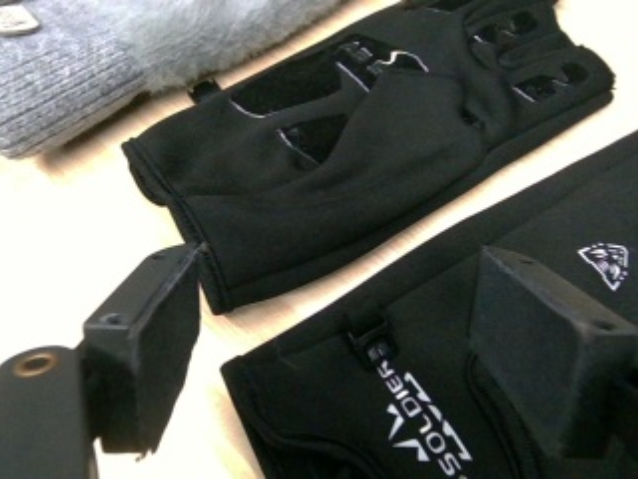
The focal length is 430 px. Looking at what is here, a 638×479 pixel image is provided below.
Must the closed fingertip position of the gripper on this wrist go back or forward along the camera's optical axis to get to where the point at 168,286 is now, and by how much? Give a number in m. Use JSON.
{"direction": "back", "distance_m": 0.038}

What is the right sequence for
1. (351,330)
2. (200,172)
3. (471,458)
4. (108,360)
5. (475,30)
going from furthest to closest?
(475,30) > (200,172) > (351,330) > (471,458) > (108,360)

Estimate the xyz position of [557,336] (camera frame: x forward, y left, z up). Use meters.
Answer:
(0.069, -0.037, -0.015)

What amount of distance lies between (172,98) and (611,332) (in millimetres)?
182

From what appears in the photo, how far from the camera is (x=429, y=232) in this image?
15.4 centimetres

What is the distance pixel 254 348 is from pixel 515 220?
0.09 metres

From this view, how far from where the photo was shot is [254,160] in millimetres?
155

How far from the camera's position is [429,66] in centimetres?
17.7

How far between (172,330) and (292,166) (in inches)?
3.56

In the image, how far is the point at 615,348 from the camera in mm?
63

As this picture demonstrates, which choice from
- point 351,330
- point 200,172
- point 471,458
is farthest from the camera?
point 200,172

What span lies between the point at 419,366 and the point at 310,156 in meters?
0.08

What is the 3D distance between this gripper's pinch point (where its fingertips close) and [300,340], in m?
0.03

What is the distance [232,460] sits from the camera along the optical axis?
0.397 feet

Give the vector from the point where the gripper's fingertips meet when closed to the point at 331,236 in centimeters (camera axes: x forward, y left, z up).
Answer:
(2.5, -0.2, 0.7)

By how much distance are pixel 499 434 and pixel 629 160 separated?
10.5 centimetres

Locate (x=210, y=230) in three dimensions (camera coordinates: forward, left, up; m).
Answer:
(0.131, 0.033, 0.003)

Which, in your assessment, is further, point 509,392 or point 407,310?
point 407,310

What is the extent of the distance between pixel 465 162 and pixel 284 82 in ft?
0.27

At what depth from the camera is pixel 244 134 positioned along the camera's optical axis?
16.2cm

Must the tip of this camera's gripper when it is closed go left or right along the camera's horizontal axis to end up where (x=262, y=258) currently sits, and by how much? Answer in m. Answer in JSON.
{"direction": "left", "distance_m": 0.019}

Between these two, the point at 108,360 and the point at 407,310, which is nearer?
the point at 108,360

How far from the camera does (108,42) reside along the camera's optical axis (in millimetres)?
161

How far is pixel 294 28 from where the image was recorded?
20.0cm

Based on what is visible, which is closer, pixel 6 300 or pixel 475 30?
pixel 6 300

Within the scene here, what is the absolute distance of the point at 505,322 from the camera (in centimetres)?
8.2

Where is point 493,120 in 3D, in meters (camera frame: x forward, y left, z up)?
(0.162, -0.064, 0.043)
